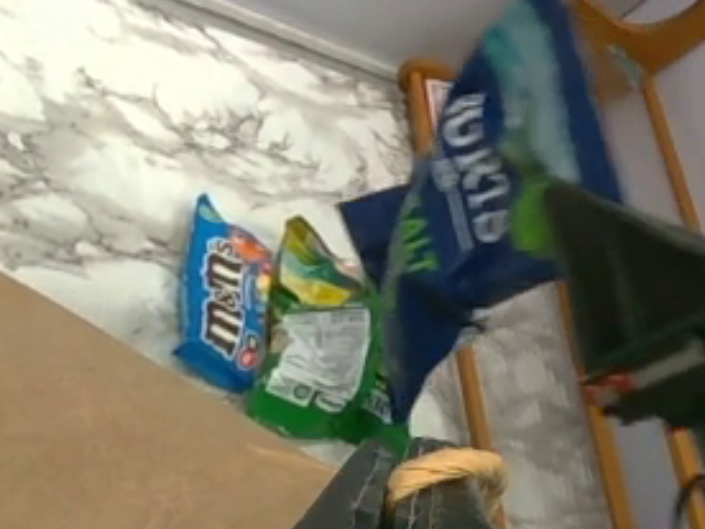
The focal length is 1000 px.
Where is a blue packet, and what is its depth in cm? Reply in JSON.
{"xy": [226, 295], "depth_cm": 60.6}
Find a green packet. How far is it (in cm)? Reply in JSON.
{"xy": [310, 364], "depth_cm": 61.9}
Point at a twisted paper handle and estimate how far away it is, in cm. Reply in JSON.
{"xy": [448, 468], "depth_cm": 12.8}
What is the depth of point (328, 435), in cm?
61.4
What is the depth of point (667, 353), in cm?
35.0
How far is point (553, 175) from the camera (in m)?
0.404
